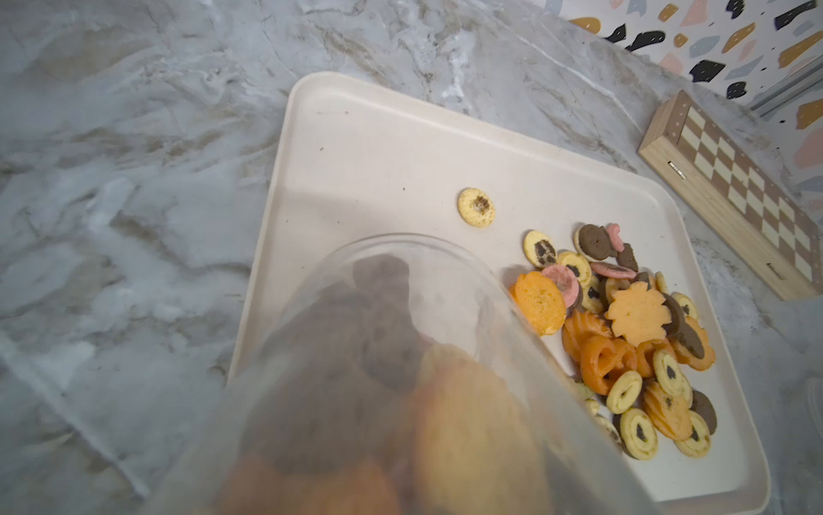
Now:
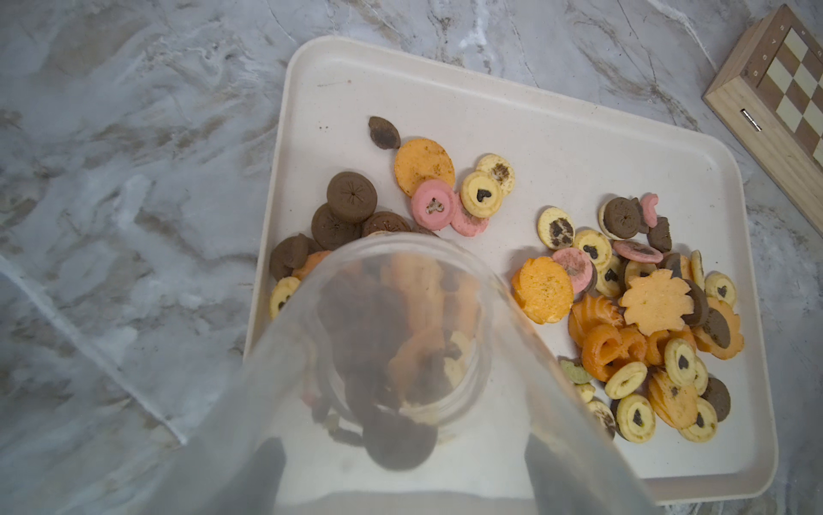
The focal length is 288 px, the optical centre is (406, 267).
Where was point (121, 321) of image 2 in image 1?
[75, 335]
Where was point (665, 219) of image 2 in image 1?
[628, 245]
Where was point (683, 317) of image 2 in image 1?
[663, 326]
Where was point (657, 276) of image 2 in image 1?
[635, 288]
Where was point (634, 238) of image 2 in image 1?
[606, 261]
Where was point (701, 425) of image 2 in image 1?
[696, 439]
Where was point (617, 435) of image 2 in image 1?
[624, 453]
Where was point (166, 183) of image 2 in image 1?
[151, 188]
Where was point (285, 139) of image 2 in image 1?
[284, 155]
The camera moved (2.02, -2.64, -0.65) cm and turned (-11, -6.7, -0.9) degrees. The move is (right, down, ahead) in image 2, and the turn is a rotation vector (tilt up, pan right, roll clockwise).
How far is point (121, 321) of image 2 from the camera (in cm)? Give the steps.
Same point in image 1: (75, 335)
Lens distortion: small
With the camera's turn undone = (75, 335) rotated by (11, 6.7, 0.9) degrees = (150, 270)
Shift in y = 270 - 321 = -51 px
Pixels from centre = 270 - 267 = 3 px
Depth = (focal length × move down - pixels from centre × move ahead) / shift = (288 × (-2.64) - 3 × (-0.65)) / (-51) = (-760.32 - (-1.95)) / (-51) = -758.37 / (-51) = 14.9 cm
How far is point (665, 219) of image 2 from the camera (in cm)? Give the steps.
Same point in image 1: (628, 245)
Lens distortion: small
With the camera's turn undone = (628, 245) rotated by (11, 6.7, 0.9) degrees = (698, 186)
Shift in x = 698 - 665 = 33 px
Pixels from centre = 698 - 406 = 292 px
Depth = (focal length × move right - pixels from centre × move ahead) / shift = (288 × 2.02 - 292 × (-0.65)) / 33 = (581.76 - (-189.8)) / 33 = 771.56 / 33 = 23.4 cm
